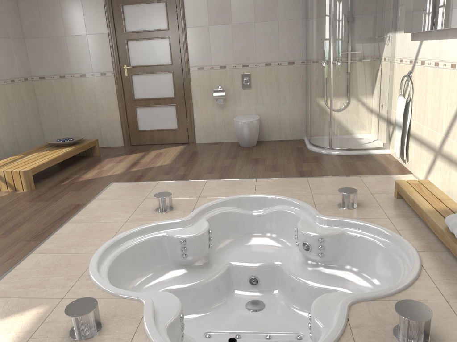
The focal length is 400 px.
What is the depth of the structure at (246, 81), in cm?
534.6
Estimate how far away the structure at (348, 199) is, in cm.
314.5
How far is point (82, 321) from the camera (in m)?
1.82
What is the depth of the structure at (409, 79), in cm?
385.3
